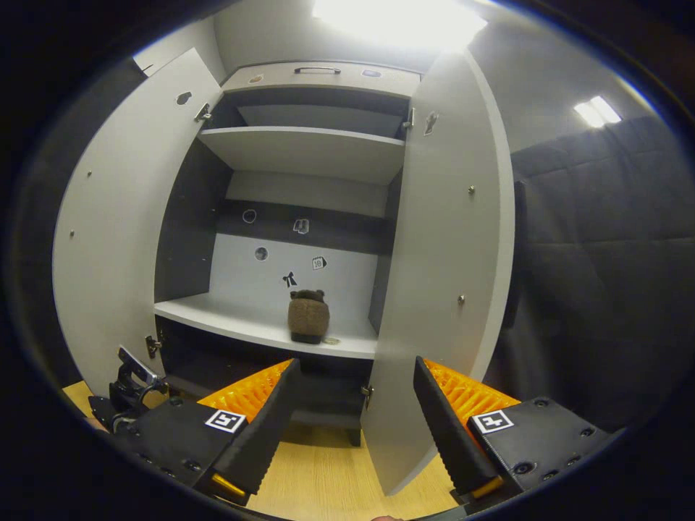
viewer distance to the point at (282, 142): 440 mm
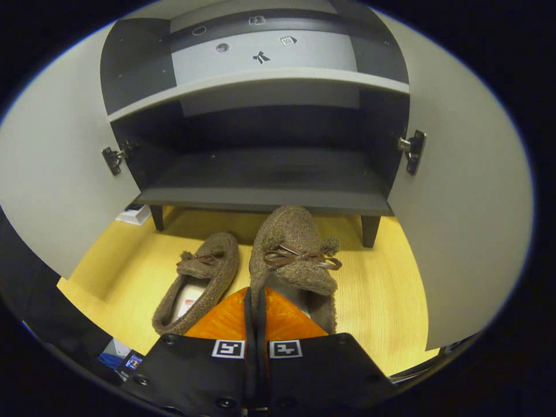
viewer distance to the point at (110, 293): 216 mm
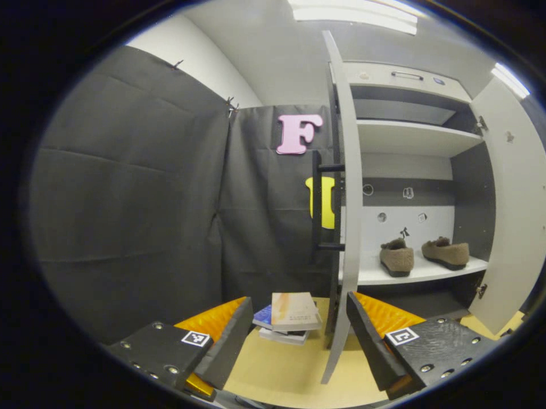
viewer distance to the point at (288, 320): 502 mm
